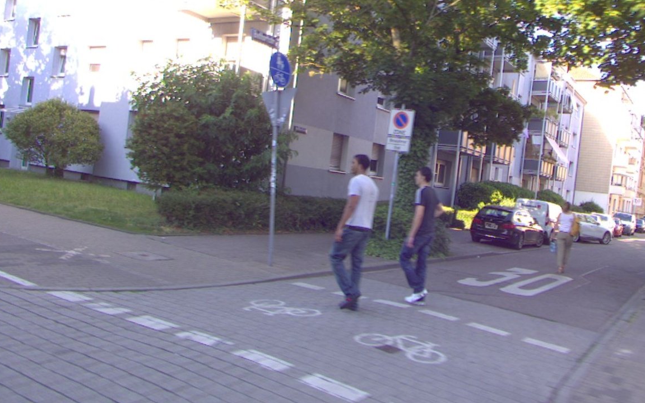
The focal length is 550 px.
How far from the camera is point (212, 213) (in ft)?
40.9

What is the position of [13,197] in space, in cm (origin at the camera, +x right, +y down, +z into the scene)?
(-774, -11, 1488)

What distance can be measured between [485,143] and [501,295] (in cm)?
978

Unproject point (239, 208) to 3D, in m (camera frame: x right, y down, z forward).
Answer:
(-1.91, 0.15, 13.19)

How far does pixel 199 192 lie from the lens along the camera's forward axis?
13.3 metres

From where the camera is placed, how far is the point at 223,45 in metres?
19.9

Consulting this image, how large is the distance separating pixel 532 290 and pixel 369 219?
4.97 meters

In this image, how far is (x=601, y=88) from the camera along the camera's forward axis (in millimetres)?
12948

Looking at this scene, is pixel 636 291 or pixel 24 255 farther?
pixel 636 291

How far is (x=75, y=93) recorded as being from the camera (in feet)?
85.0

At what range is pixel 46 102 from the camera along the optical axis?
27272mm

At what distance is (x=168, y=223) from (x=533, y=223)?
14334mm

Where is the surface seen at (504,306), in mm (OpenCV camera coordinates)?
(2849, 1587, 8441)

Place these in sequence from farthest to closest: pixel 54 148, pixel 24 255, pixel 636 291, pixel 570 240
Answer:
pixel 54 148, pixel 570 240, pixel 636 291, pixel 24 255

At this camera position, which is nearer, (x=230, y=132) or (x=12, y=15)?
(x=230, y=132)

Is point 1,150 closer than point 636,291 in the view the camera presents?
No

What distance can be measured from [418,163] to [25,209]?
30.2 ft

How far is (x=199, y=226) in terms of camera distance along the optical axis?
12254 mm

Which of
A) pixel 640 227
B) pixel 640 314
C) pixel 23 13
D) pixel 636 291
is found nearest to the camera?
pixel 640 314

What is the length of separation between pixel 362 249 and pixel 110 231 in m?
6.40

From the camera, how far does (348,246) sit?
22.0 feet

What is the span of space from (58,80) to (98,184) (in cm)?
810

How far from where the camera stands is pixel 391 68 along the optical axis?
479 inches
